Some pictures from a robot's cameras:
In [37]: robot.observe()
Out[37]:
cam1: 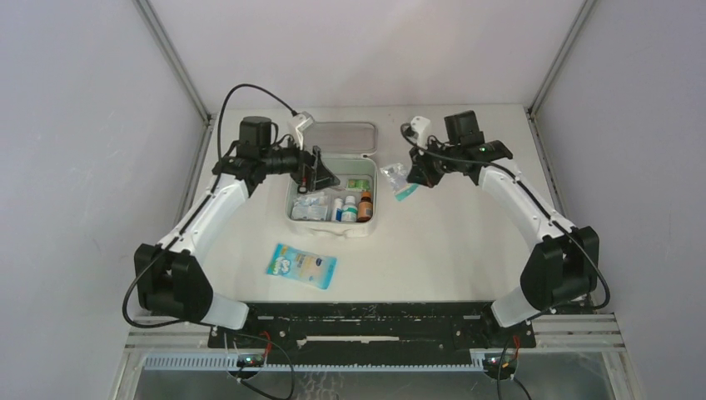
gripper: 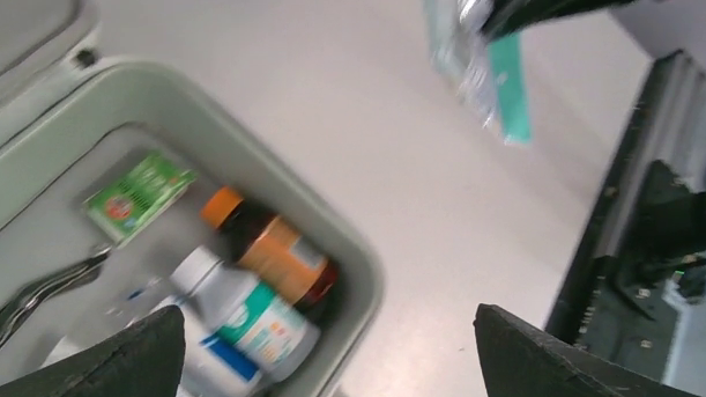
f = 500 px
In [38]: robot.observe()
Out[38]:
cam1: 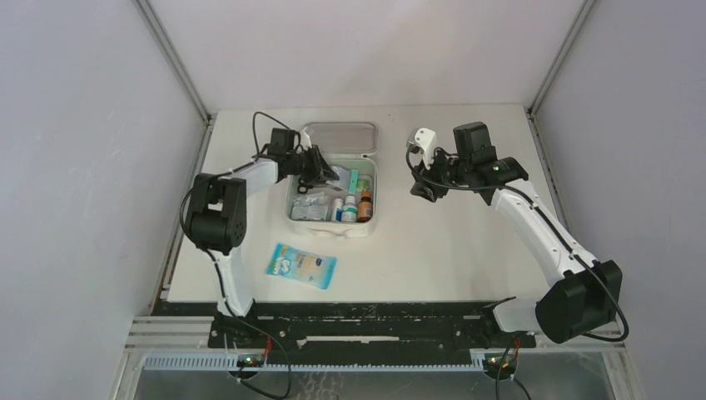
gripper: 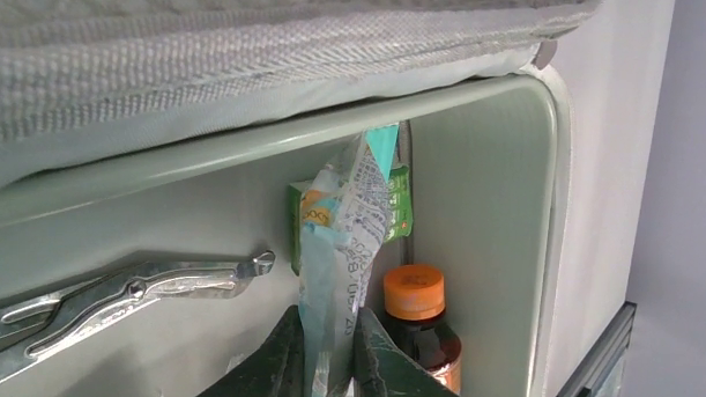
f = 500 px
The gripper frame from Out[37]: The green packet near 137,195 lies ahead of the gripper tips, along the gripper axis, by 15.9 cm.
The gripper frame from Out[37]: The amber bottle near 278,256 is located 18.8 cm from the end effector's fingertips.
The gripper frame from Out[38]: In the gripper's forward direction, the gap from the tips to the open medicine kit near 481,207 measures 7.8 cm.
